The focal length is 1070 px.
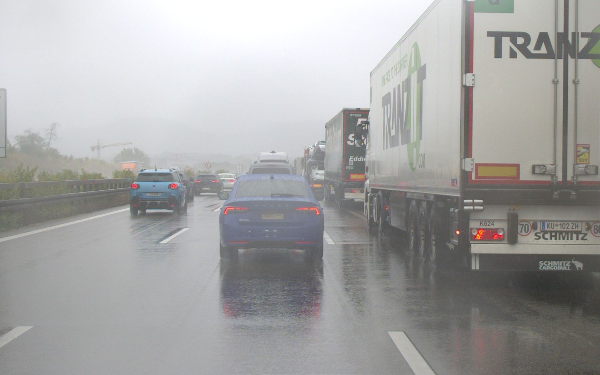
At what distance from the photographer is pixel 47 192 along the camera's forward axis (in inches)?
1236

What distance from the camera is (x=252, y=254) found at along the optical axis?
674 inches

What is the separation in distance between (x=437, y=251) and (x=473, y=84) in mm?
2091

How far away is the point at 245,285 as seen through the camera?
17.0m

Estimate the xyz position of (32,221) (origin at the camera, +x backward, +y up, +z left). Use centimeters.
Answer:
(-3102, -107, 770)

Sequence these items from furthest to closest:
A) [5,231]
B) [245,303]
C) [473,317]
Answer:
1. [5,231]
2. [245,303]
3. [473,317]

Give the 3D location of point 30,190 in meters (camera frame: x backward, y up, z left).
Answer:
(-31.23, -0.20, 7.80)

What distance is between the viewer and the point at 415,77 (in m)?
13.2

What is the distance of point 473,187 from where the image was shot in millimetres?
13262

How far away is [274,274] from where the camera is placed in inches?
669

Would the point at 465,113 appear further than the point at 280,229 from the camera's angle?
No

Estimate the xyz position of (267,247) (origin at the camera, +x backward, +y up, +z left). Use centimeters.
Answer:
(-1710, -100, 49)

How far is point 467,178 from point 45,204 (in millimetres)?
20449

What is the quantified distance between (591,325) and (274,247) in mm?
15282

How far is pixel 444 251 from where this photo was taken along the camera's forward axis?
43.5ft

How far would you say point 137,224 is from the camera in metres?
31.5

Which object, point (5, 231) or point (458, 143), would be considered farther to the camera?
point (5, 231)

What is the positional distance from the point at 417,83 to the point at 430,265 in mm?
2249

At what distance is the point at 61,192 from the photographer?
31.3 m

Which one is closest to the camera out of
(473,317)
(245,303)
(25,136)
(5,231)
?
(473,317)

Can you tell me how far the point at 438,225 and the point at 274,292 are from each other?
4428 millimetres

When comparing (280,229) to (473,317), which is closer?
(473,317)

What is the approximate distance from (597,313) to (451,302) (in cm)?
1738
